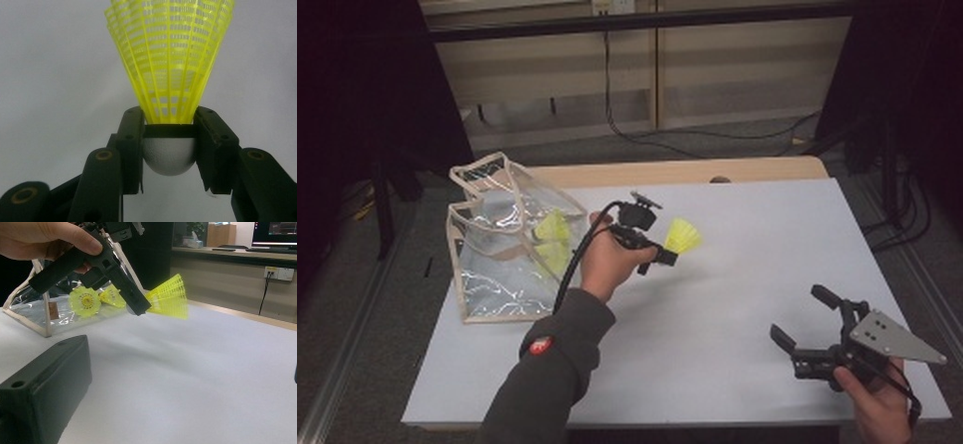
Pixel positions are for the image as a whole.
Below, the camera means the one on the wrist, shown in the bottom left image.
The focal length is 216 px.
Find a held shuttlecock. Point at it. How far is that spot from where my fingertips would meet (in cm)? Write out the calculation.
Where the fingertips would meet: pixel (190, 344), depth ≈ 11.2 cm
Held shuttlecock: pixel (169, 297), depth ≈ 28.6 cm
Forward = object depth - fingertip depth = 28.6 - 11.2 = 17.4 cm
Right of the fingertips ≈ -1.4 cm
Down from the fingertips ≈ -4.9 cm
Straight-line distance = sqrt(forward^2 + right^2 + down^2) = sqrt(17.4^2 + (-1.4)^2 + (-4.9)^2) = 18.1 cm
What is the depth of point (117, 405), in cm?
22.6
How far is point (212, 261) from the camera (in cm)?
130.9
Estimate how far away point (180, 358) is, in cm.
31.5
